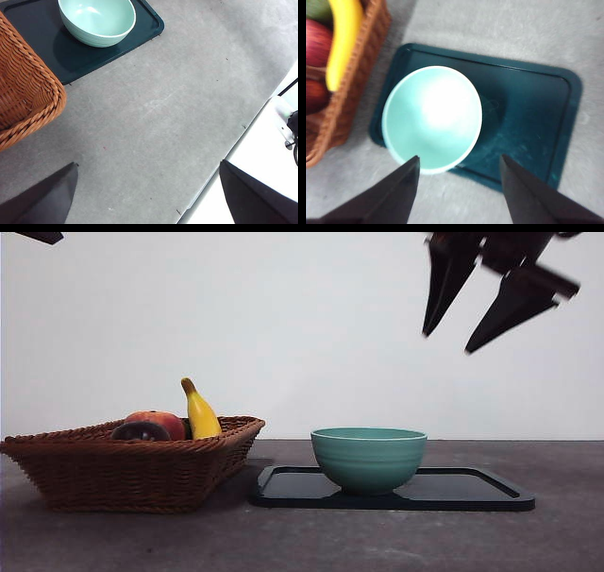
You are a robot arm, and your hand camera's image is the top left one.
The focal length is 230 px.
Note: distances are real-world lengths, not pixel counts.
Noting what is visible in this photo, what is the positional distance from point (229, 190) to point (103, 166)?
0.806 ft

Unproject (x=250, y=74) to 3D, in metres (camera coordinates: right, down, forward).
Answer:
(0.231, -0.086, 0.538)

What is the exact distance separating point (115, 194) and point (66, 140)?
0.324 feet

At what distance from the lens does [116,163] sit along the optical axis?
0.338 metres

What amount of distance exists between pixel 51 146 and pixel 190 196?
0.701ft

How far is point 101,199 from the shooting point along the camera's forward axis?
1.020 ft

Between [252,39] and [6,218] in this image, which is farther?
[252,39]

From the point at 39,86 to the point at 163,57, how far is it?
0.243m

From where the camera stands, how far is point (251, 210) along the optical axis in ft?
0.296

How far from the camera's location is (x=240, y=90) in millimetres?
503

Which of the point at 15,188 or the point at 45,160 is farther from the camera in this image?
the point at 45,160

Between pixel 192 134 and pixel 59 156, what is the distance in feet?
0.709

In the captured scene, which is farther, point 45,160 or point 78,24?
point 78,24

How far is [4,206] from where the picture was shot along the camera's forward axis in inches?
3.19

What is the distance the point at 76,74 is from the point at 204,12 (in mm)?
369

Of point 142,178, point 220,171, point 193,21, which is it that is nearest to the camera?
point 220,171

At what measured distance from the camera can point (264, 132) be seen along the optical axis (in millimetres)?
477

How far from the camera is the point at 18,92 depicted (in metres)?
0.316

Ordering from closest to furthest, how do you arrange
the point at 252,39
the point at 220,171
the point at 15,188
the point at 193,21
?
1. the point at 220,171
2. the point at 15,188
3. the point at 193,21
4. the point at 252,39

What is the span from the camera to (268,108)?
51.4 cm

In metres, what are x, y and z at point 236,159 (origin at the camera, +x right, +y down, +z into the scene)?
(0.157, 0.085, 0.422)

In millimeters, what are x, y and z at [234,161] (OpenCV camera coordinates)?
(153, 88, 420)

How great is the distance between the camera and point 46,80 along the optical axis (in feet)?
0.938
